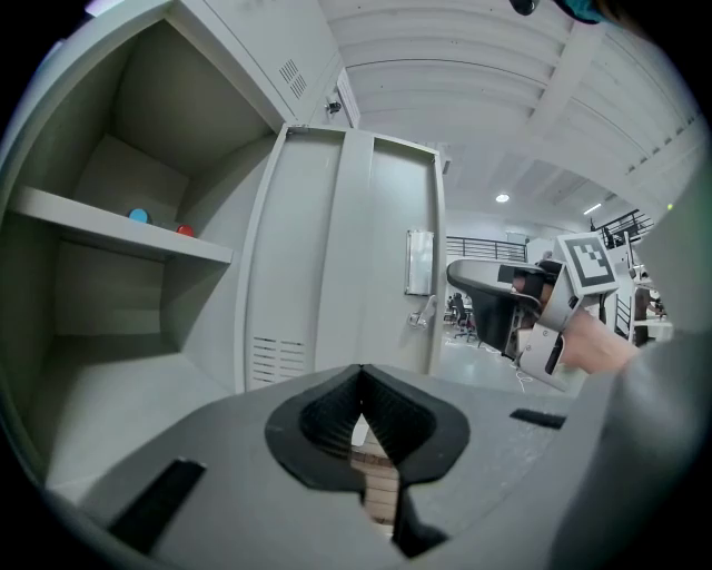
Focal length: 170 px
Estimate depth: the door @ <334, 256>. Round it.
8 in

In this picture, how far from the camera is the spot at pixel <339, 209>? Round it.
8 in

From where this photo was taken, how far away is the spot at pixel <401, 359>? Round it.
8 in

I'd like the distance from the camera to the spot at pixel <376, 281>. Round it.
8 in

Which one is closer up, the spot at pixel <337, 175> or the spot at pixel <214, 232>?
The spot at pixel <337, 175>

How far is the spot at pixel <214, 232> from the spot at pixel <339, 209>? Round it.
9 in

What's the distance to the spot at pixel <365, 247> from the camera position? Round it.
8 in

